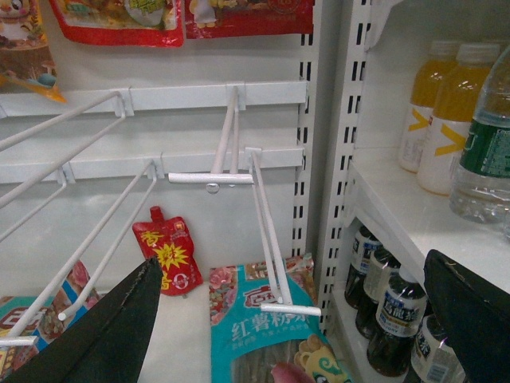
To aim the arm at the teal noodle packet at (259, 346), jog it 1.4 cm left and 34.3 cm down.
